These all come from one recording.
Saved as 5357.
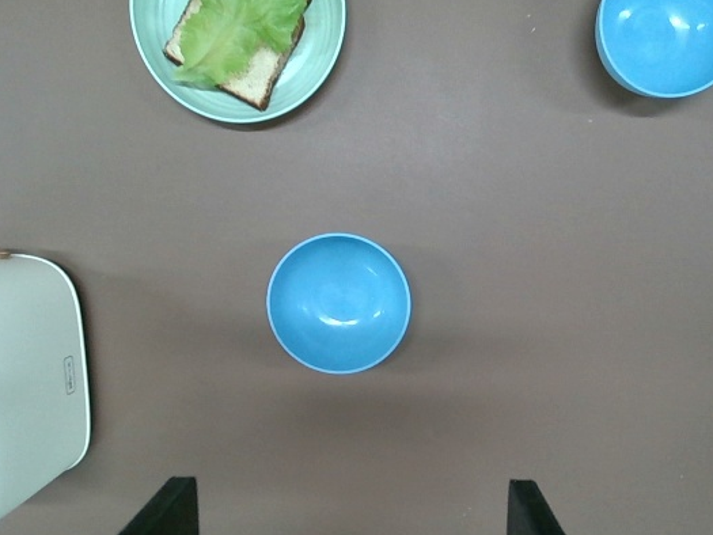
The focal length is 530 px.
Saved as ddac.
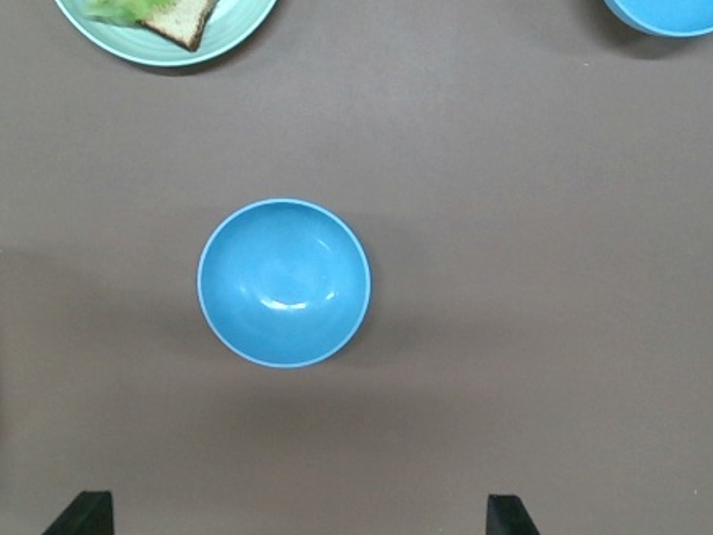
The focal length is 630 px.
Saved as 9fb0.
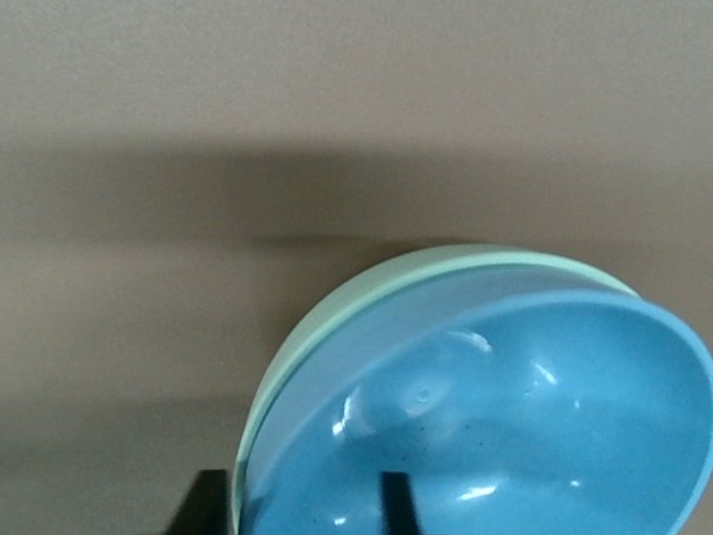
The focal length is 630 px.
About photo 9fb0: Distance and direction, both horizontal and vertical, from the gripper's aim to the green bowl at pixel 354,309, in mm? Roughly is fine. Right 14 millimeters / up 50 millimeters
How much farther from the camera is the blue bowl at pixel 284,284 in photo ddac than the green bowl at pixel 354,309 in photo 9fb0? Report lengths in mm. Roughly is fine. 362 millimeters
